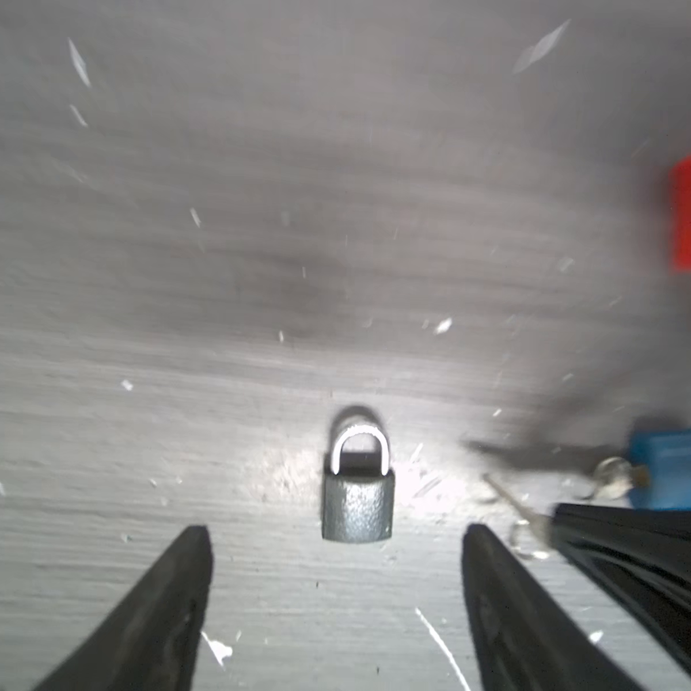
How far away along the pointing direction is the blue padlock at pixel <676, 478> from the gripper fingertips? The along-axis distance from the fingertips to the blue padlock at pixel <676, 478> works out to 6.7 cm.
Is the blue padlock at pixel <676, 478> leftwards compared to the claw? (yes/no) No
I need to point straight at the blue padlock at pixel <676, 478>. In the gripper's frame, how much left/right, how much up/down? The sideways and vertical offset from the gripper's axis to the blue padlock at pixel <676, 478> is 16.0 cm right and 4.9 cm down.
